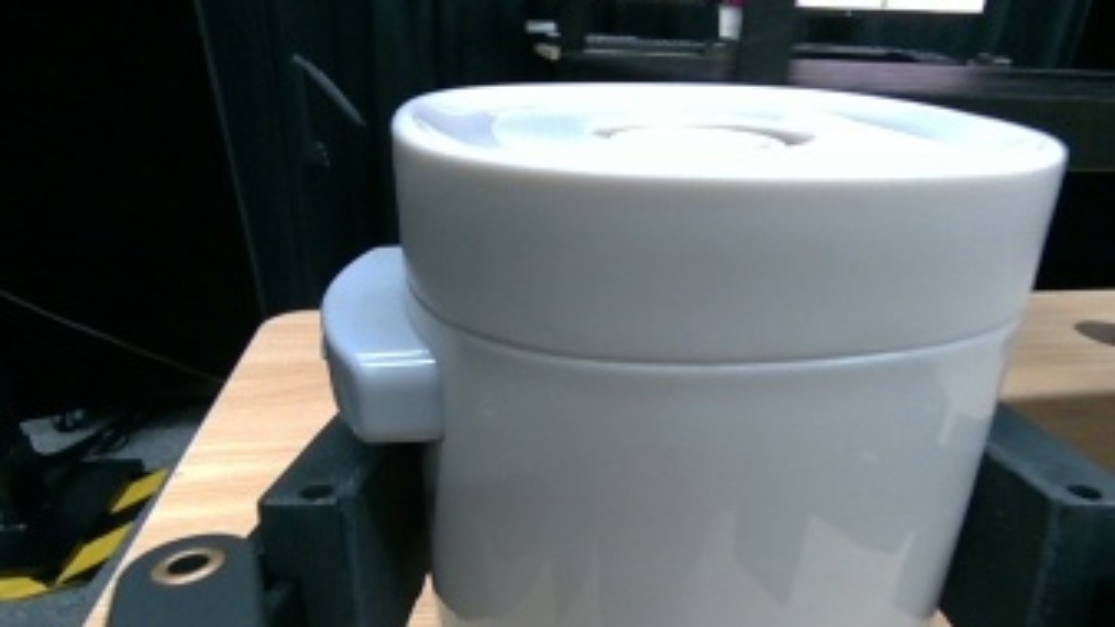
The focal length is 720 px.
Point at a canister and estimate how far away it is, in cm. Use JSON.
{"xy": [717, 391], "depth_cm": 5.9}
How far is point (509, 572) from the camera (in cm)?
7.1
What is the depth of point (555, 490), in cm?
6.5
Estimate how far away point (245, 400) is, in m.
0.34
